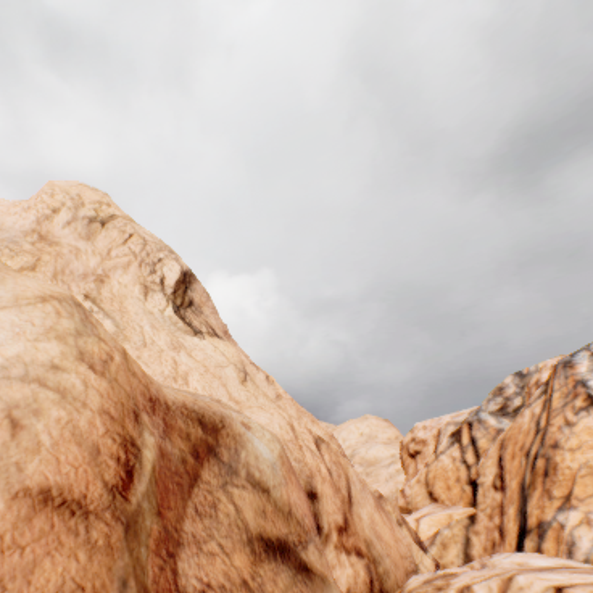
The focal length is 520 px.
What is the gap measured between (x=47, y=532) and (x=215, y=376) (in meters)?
8.32

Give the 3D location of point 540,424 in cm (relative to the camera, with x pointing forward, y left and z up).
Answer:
(2333, -1052, -572)

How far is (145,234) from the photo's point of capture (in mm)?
16178

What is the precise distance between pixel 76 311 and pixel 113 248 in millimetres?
9232

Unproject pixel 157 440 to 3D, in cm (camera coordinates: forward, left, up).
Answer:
(615, 175, -181)

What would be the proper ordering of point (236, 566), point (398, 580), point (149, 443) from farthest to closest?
point (398, 580) → point (236, 566) → point (149, 443)

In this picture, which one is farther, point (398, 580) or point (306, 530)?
point (398, 580)

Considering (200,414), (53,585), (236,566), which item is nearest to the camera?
(53,585)

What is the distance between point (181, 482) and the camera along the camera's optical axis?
6600 mm

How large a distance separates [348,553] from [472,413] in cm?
2977

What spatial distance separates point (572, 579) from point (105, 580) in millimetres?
6154

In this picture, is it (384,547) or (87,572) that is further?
(384,547)

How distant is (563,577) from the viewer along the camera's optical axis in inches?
279

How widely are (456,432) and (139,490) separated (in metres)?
36.0

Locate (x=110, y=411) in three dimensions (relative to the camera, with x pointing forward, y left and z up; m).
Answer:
(5.46, 2.08, -1.29)

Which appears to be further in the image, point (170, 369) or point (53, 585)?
point (170, 369)

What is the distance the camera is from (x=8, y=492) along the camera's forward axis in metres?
4.24

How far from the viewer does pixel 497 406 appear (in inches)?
1448

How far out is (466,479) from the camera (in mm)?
34854

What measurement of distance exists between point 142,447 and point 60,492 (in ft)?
4.13

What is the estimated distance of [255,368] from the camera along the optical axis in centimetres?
1552

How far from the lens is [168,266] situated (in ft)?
51.6

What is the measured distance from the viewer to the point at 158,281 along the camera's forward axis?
15.0 metres
